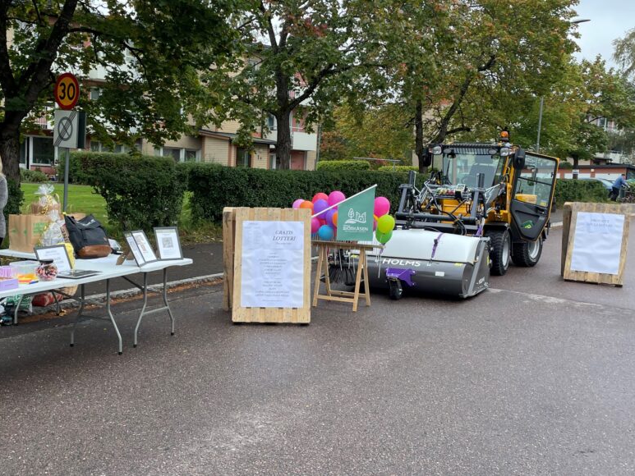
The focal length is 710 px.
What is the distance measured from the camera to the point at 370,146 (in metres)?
29.9

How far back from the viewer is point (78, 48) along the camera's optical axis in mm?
14637

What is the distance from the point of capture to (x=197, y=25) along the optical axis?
1102 cm

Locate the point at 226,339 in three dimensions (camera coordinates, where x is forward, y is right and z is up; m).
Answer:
(7.04, -0.91, -1.01)

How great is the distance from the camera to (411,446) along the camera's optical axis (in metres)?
4.43

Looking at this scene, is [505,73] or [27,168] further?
[27,168]

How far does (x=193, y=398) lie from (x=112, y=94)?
9.05 meters

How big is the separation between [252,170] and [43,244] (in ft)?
28.7

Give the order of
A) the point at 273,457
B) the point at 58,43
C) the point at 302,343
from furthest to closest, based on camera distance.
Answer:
1. the point at 58,43
2. the point at 302,343
3. the point at 273,457

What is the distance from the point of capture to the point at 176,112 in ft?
43.6

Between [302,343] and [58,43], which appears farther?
[58,43]

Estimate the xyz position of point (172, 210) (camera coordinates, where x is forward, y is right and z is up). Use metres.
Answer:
(13.38, -2.74, 0.52)

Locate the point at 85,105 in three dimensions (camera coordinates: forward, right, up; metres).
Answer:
(12.91, -4.27, 2.44)

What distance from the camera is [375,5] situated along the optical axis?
15853 mm

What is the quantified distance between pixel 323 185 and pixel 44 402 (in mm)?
13038

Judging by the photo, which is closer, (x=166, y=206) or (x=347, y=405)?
(x=347, y=405)

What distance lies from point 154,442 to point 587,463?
2595 mm

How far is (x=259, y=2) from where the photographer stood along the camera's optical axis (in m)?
12.5

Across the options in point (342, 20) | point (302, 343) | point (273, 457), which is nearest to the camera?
point (273, 457)

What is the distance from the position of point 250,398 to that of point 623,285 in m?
8.70

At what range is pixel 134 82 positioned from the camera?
1296 cm

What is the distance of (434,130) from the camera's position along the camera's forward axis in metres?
28.7

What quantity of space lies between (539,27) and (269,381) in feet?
68.3
